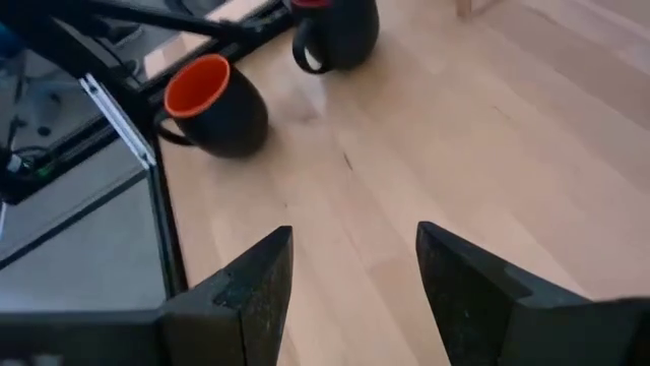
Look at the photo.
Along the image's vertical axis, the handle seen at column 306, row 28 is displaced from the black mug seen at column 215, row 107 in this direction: up.
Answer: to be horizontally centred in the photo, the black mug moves right.
